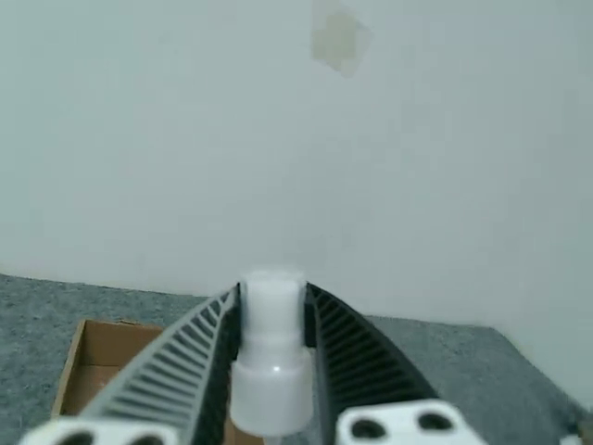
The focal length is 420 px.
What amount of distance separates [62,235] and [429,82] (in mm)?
540

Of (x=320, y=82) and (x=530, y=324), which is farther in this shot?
(x=530, y=324)

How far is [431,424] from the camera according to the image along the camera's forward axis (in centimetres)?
7.3

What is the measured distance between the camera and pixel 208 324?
105mm

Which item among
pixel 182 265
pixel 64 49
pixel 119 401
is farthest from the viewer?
pixel 182 265

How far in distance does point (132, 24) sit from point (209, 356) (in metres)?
0.466

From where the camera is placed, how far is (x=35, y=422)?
0.371 m

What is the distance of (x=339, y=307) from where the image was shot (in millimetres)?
115

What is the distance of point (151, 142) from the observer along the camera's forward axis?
0.528m

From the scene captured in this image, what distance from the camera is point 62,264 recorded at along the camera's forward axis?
58.3cm

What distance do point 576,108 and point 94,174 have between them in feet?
2.357

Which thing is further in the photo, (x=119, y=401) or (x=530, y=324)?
(x=530, y=324)

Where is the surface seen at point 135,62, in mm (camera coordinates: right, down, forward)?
(-182, -186, 477)

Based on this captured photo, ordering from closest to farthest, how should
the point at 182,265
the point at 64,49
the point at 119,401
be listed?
1. the point at 119,401
2. the point at 64,49
3. the point at 182,265

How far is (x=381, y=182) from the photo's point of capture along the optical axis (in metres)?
0.644

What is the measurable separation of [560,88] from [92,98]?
0.656 meters

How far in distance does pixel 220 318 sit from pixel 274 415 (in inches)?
1.63

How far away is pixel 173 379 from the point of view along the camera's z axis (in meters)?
0.085

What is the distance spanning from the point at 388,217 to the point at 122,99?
1.381 feet

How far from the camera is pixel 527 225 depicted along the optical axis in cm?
75.5

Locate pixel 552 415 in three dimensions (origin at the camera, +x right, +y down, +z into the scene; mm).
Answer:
(392, 290, 638)

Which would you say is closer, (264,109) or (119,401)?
(119,401)

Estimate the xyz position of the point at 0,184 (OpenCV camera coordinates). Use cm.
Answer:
(-35.2, -5.0, 49.9)
